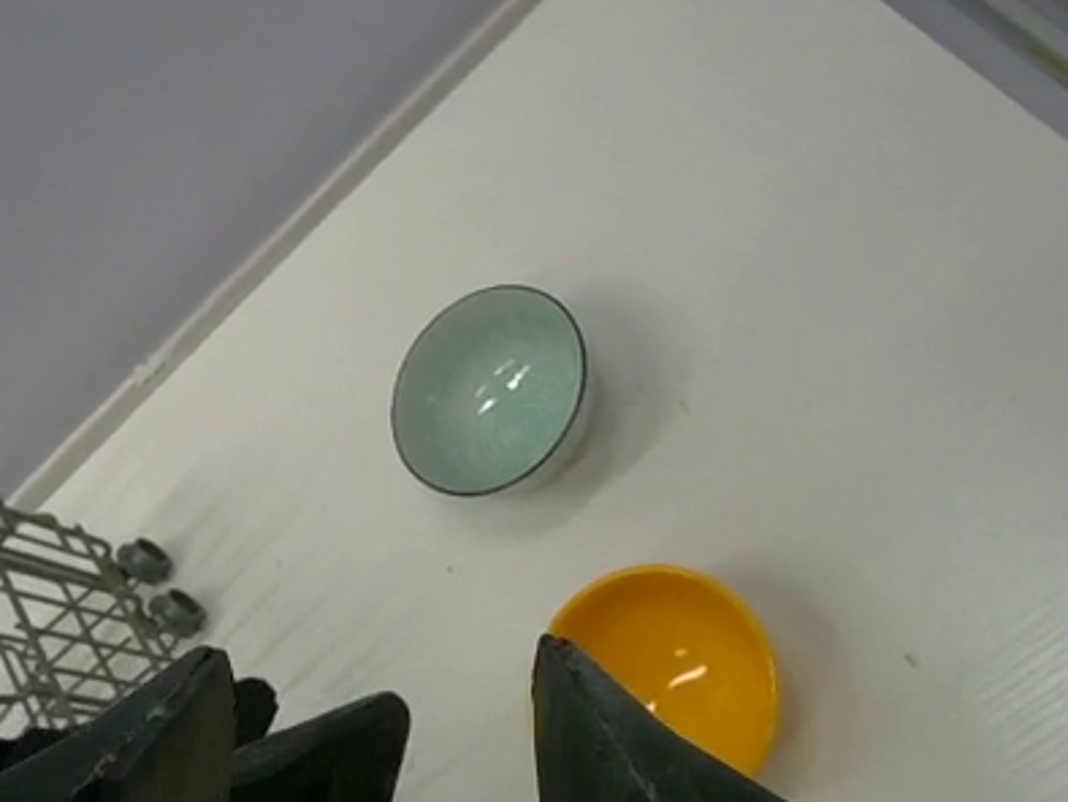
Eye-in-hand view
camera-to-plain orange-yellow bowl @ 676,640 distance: 18.9 inches
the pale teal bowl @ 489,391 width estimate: 3.9 inches
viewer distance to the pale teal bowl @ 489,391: 22.8 inches
